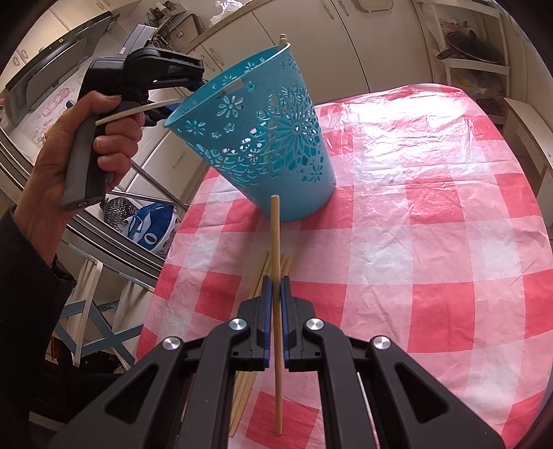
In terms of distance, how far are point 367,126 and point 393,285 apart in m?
0.219

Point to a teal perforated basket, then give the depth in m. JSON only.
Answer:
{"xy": [263, 145], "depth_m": 0.148}

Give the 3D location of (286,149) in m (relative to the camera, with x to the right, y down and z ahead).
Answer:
(0.007, -0.064, 0.158)

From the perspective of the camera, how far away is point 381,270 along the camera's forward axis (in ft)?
0.530

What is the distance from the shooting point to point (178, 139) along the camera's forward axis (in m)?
1.181

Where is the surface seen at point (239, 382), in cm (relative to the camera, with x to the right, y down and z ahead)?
(-3.5, 14.2, 16.0)

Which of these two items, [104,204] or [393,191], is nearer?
[393,191]

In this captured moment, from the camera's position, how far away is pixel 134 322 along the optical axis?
0.440 metres

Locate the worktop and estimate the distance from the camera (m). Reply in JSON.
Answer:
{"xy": [432, 225], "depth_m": 0.154}

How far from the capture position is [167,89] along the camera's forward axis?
104.1cm

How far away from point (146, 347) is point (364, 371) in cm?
30.6

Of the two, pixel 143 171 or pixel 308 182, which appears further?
pixel 143 171

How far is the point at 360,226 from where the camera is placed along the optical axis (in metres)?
0.192

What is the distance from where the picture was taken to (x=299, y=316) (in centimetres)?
8.7

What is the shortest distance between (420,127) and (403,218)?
145 mm

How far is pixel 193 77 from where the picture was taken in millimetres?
177

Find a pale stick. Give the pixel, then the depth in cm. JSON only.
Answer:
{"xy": [127, 113], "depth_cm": 13.8}

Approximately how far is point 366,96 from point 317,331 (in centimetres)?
37.0

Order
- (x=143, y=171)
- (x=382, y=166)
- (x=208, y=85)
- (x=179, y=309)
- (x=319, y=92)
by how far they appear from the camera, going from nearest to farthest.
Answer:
1. (x=208, y=85)
2. (x=382, y=166)
3. (x=179, y=309)
4. (x=143, y=171)
5. (x=319, y=92)

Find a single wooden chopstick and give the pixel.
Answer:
(275, 276)

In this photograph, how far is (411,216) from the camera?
169 millimetres
